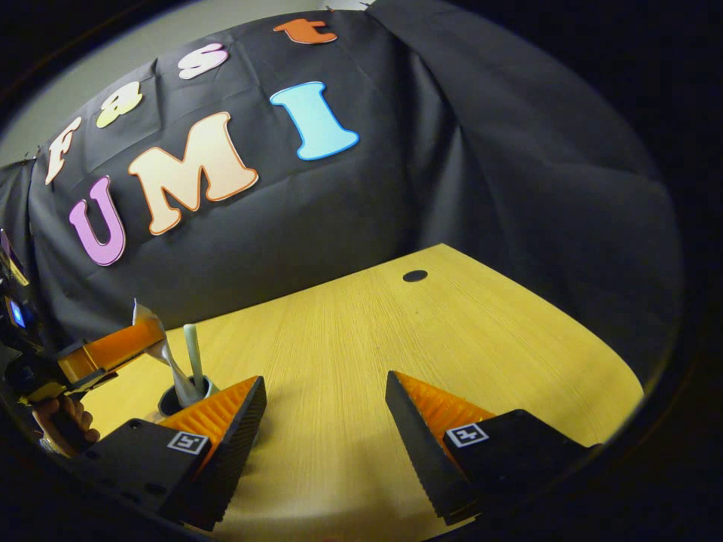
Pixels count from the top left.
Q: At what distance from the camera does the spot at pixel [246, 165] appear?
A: Around 543 mm
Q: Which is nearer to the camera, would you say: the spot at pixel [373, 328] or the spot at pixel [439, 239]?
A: The spot at pixel [373, 328]
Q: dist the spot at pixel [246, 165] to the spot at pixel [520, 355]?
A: Around 728 mm
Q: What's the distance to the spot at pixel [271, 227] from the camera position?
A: Around 597 mm
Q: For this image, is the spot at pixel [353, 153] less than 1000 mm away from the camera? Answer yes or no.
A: Yes
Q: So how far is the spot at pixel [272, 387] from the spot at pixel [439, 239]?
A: Around 617 mm
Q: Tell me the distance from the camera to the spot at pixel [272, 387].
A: Around 284 mm
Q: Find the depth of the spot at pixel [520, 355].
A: Around 215 mm
